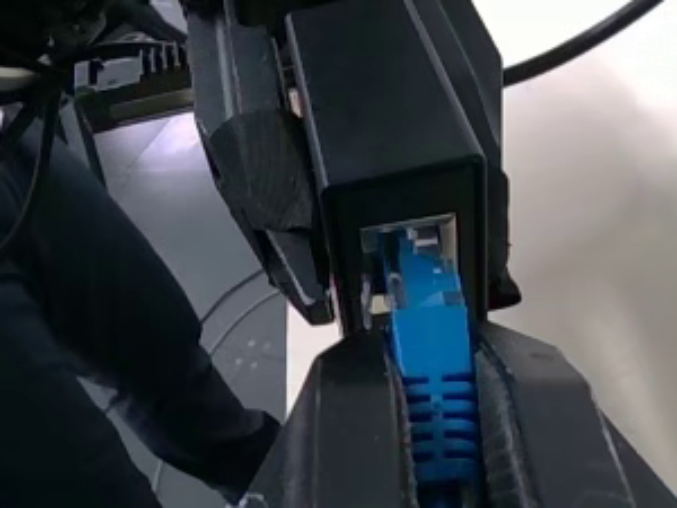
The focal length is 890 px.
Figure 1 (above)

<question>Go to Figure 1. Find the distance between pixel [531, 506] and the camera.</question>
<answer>6.5 centimeters</answer>
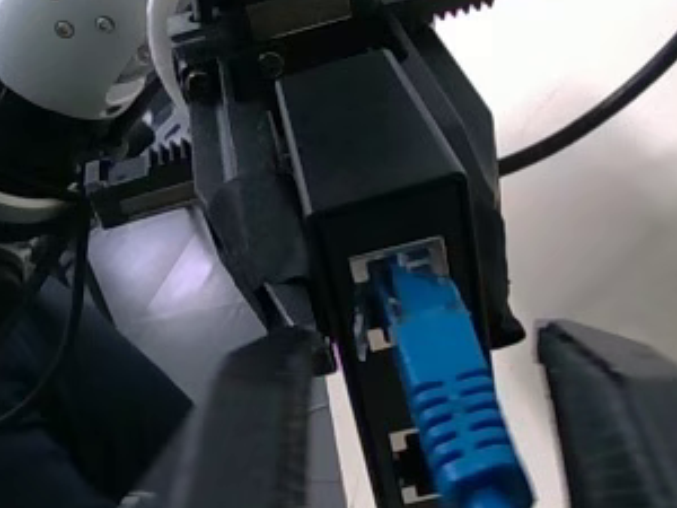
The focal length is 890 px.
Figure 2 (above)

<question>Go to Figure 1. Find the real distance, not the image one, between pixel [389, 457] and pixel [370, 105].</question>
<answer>5.1 centimeters</answer>
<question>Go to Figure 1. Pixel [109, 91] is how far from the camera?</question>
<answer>22.7 centimeters</answer>
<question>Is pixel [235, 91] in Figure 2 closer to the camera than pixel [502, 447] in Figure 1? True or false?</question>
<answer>false</answer>
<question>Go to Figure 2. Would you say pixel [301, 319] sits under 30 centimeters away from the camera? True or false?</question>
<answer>true</answer>
